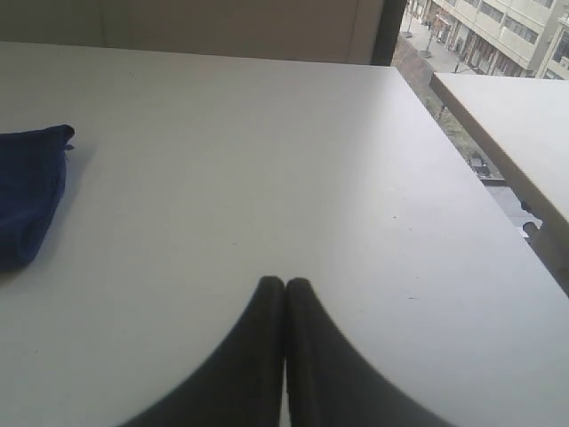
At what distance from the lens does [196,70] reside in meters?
0.62

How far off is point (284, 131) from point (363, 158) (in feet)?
0.32

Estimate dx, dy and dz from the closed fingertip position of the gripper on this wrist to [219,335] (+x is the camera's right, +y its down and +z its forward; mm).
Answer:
(-41, 58, 162)

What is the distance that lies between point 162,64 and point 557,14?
7.487 feet

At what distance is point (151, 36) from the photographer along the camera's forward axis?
34.39 inches

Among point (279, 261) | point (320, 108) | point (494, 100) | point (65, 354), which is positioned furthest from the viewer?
point (494, 100)

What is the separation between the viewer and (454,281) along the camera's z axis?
33.9 cm

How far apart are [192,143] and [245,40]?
50.9cm

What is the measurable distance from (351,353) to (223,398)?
27mm

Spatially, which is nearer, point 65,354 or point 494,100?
point 65,354

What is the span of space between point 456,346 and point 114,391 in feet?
0.70

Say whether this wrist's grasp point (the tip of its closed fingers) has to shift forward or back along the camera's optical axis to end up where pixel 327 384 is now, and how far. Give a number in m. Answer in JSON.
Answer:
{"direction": "back", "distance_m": 0.050}

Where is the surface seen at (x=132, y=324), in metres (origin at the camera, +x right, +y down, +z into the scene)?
(-0.097, 0.083, 0.283)

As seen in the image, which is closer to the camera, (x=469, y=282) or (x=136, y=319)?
(x=136, y=319)

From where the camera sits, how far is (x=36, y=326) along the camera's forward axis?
275mm

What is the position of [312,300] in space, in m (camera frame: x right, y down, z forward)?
(0.007, 0.024, 0.100)

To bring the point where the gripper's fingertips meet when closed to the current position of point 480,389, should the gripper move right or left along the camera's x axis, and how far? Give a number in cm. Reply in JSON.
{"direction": "right", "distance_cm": 12.0}

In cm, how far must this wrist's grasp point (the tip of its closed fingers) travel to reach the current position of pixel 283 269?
21.5

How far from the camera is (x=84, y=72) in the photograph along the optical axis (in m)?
0.58

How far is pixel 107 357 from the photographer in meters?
0.26

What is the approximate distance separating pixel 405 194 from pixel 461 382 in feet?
0.64

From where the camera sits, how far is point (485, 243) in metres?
0.38

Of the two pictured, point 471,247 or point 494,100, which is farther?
point 494,100

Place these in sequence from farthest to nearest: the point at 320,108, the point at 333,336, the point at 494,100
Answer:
the point at 494,100, the point at 320,108, the point at 333,336

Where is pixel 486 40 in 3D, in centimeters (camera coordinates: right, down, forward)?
(114.7, -87.1, 249.4)

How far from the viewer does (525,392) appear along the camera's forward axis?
270 millimetres

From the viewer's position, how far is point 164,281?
1.028 ft
